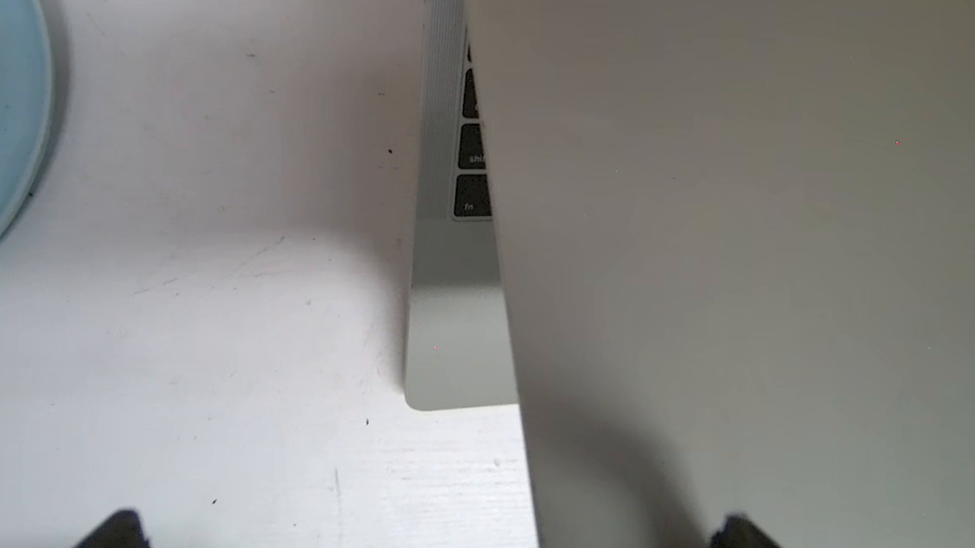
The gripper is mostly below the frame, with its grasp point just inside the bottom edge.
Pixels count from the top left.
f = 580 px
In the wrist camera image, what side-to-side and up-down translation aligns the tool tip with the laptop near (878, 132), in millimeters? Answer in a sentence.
Centering the claw on the laptop near (878, 132) means moving it 109 mm right and 40 mm up.

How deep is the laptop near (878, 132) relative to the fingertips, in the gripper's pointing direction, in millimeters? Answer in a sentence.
The along-axis distance from the fingertips to the laptop near (878, 132) works out to 74 mm.

